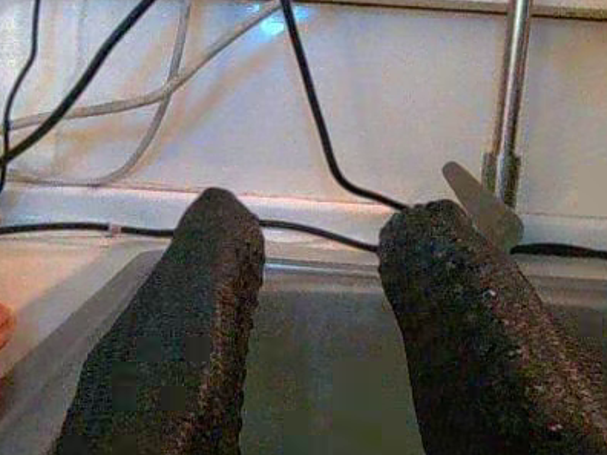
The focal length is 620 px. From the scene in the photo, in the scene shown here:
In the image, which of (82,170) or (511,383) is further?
(82,170)

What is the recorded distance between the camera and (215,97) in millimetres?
489

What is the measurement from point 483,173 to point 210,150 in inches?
8.51

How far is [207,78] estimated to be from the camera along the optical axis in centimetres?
48.4

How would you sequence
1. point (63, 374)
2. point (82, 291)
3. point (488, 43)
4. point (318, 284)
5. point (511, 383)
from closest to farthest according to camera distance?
point (511, 383) < point (63, 374) < point (82, 291) < point (318, 284) < point (488, 43)

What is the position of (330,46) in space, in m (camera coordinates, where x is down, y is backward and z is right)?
(-0.145, -0.484, 0.021)

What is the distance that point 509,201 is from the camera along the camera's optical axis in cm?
45.1

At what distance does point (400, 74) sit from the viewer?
0.489 meters

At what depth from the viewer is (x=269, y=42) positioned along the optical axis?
1.573ft

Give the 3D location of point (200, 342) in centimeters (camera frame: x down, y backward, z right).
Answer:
(1.2, -6.7, -1.1)

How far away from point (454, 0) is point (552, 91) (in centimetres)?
11.1

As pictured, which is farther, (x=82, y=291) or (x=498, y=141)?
(x=498, y=141)

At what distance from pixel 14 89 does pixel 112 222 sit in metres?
0.128

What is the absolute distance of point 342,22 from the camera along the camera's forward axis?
0.480 metres

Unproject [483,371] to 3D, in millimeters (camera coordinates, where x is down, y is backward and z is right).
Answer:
(16, -71, 20)

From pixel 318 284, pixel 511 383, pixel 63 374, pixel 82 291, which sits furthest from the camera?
pixel 318 284

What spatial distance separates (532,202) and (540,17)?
0.151m

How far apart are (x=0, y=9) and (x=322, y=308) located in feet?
1.143

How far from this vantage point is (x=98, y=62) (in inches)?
16.06

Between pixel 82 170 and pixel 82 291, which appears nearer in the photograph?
pixel 82 291

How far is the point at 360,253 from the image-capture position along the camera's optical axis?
48.5 cm

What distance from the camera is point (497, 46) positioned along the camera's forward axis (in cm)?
48.6
